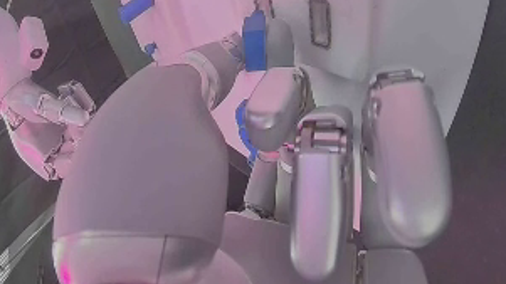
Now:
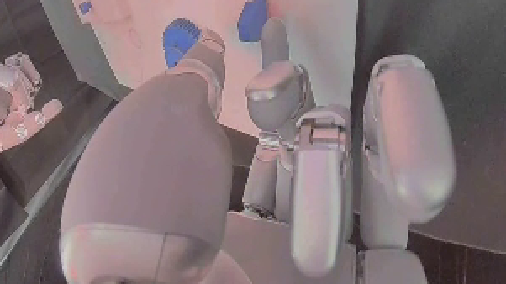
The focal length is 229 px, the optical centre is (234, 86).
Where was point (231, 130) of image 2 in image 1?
hidden
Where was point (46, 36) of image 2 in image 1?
[91, 23]
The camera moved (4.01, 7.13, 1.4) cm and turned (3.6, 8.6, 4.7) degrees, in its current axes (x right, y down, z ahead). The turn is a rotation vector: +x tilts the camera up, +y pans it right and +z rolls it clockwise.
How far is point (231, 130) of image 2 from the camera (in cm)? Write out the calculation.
In image 1: hidden, so can't triangulate
Depth ≈ 24.3 cm
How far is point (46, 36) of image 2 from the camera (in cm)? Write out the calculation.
In image 1: (91, 23)
Lens distortion: too large to triangulate
Depth ≈ 91.2 cm
